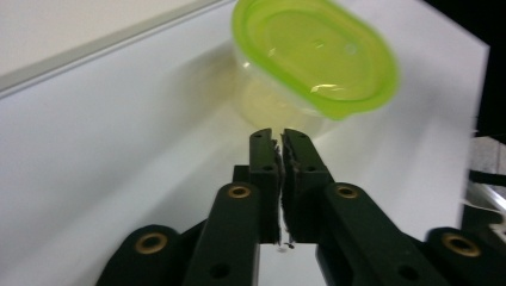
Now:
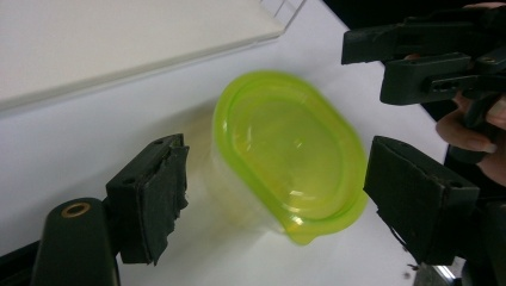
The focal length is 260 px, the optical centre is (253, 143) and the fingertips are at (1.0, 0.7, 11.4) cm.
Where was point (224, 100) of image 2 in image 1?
[237, 17]
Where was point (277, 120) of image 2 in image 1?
[294, 31]
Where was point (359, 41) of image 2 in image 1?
out of view
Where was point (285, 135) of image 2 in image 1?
[304, 39]
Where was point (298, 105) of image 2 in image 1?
[311, 15]
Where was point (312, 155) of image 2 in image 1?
[334, 53]
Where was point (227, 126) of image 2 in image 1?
[247, 38]
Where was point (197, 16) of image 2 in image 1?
out of view
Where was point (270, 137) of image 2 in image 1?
[290, 42]
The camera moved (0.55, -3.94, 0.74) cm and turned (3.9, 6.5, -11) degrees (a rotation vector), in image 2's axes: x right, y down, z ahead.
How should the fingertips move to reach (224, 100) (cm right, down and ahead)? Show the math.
In image 1: (237, 17)
Lens distortion: small
Corrected for the turn = (237, 17) rotated by (-3.9, -6.5, 11) degrees = (230, 34)
Shift in y = 34 - 100 = -66 px
Pixels from centre = 34 - 143 = -109 px
Depth = (focal length * move down - pixels from centre * move ahead) / shift = (260 * (-3.94) - (-109) * 0.74) / (-66) = (-1024.4 - (-80.66)) / (-66) = -943.74 / (-66) = 14.3 cm
Right of the camera = (x - centre x) * depth / focal length = (224 - 253) * 14.3 / 260 = -1.6 cm
Down from the camera = (y - centre y) * depth / focal length = (100 - 143) * 14.3 / 260 = -2.4 cm
Offset = (right, down, depth) - fingertips = (-1.6, -2.4, 14.3) - (1.0, 0.7, 11.4) = (-2.6, -3.1, 2.9) cm
Between the fingers? no
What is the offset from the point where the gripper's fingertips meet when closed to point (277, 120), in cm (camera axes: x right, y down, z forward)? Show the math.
In image 1: (294, 31)
Lens distortion: small
Corrected for the turn = (294, 31) rotated by (-3.9, -6.5, 11) degrees = (282, 59)
Shift in y = 59 - 120 = -61 px
Pixels from centre = 59 - 143 = -84 px
Depth = (focal length * move down - pixels from centre * move ahead) / shift = (260 * (-3.94) - (-84) * 0.74) / (-61) = (-1024.4 - (-62.16)) / (-61) = -962.24 / (-61) = 15.8 cm
Right of the camera = (x - centre x) * depth / focal length = (277 - 253) * 15.8 / 260 = 1.5 cm
Down from the camera = (y - centre y) * depth / focal length = (120 - 143) * 15.8 / 260 = -1.4 cm
Offset = (right, down, depth) - fingertips = (1.5, -1.4, 15.8) - (1.0, 0.7, 11.4) = (0.5, -2.1, 4.4) cm
Between the fingers? no
